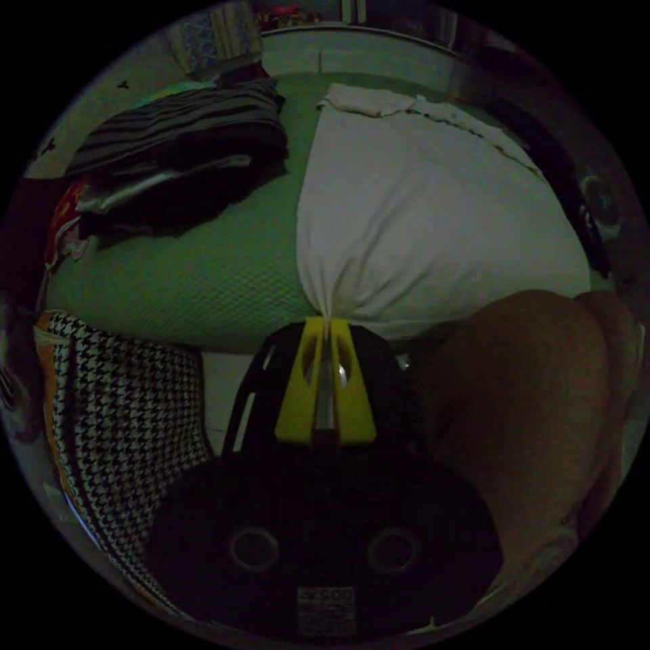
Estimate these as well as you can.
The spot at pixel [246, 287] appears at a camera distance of 22 centimeters.
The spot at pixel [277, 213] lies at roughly 22 centimeters from the camera.
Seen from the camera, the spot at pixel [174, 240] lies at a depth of 21 centimeters.
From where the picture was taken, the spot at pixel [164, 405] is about 47 centimeters away.
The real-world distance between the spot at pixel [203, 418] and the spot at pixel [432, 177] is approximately 109 centimeters.
